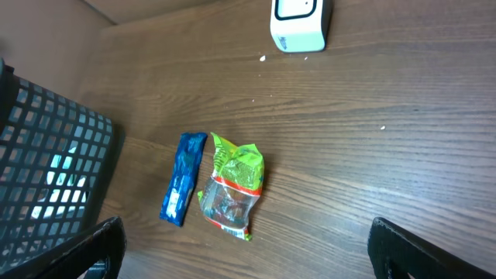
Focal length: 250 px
Measured along the approach axis, the fingertips are short of the packet at (229, 196) by 10 inches.
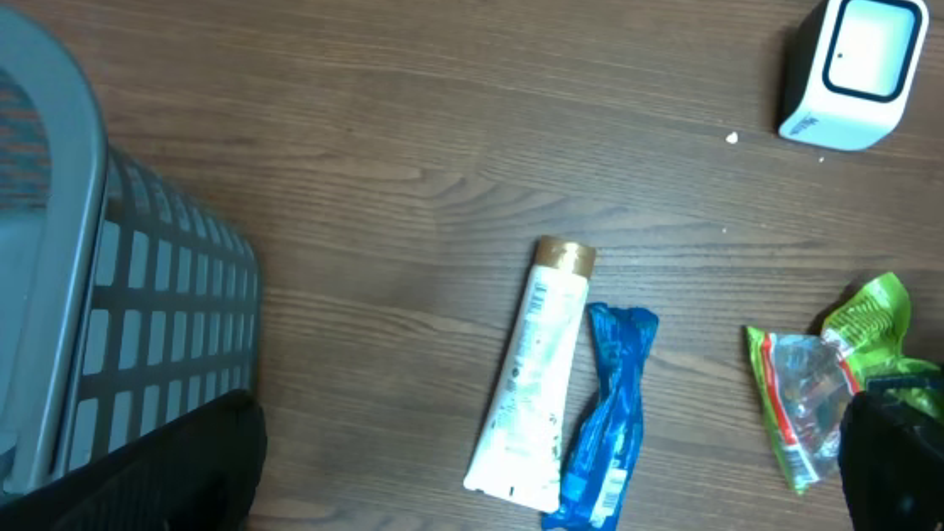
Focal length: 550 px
Measured along the approach axis, the fingertips are short of the grey basket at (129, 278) by 5 inches.
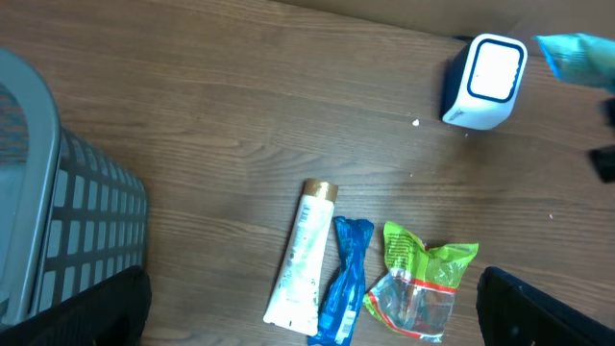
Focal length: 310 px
Measured along the approach axis, the fingertips are short of the grey slatted basket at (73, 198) by 6 inches.
